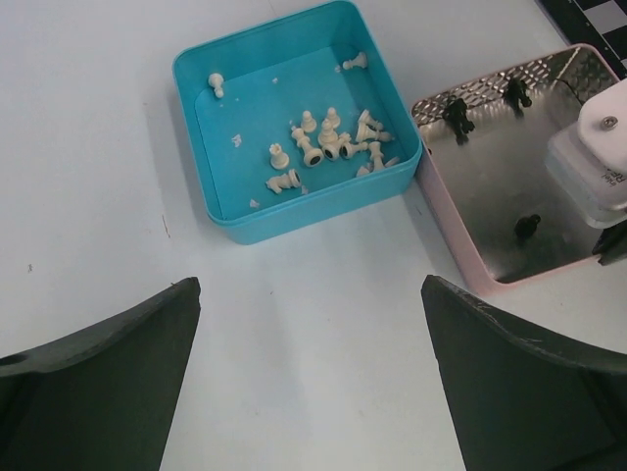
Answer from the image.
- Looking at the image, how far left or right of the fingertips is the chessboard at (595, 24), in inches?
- Maybe 10.7 inches right.
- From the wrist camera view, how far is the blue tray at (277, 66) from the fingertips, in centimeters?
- The blue tray at (277, 66) is 32.7 centimeters away.
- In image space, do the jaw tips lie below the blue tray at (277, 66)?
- Yes.
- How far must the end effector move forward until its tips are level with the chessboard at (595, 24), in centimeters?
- 31.1 centimeters along the approach axis.
